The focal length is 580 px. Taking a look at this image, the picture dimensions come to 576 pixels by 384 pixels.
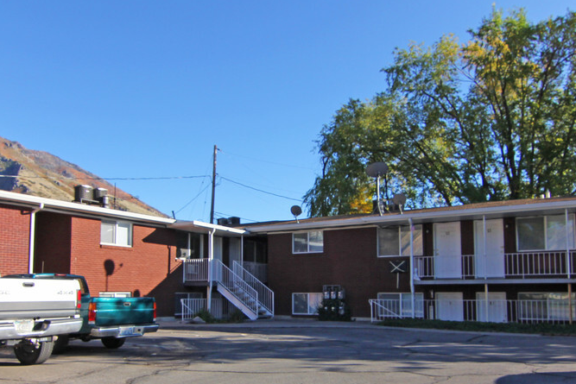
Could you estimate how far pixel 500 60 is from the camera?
3514 cm

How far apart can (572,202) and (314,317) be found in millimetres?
11224

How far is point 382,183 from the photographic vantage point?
39.7 meters

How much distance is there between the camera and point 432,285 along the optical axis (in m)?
22.6

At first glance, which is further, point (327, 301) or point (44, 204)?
point (327, 301)

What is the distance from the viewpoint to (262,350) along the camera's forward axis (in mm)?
12587

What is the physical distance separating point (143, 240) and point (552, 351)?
15985mm

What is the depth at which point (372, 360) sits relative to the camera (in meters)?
10.9

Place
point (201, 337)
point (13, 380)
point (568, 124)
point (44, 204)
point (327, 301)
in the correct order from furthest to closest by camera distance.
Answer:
point (568, 124) → point (327, 301) → point (44, 204) → point (201, 337) → point (13, 380)

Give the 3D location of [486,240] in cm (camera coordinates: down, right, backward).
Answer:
(184, 734, -2173)

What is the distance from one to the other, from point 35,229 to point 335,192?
2135 centimetres

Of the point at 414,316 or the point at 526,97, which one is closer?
the point at 414,316

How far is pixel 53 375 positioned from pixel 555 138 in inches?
1281

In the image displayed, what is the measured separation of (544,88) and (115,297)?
29882 mm

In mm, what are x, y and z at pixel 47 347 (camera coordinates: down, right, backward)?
(2760, -4276, -9981)

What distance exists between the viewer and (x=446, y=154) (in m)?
38.2

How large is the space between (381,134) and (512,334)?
2221cm

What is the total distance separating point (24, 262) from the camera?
18.9 m

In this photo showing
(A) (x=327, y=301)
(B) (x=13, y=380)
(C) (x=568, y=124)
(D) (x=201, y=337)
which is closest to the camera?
(B) (x=13, y=380)

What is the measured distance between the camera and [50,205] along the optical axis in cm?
1941

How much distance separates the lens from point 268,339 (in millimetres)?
15316

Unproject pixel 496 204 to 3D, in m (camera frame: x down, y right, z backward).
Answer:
(0.50, 7.61, -21.57)

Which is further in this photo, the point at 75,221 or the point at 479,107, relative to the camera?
the point at 479,107
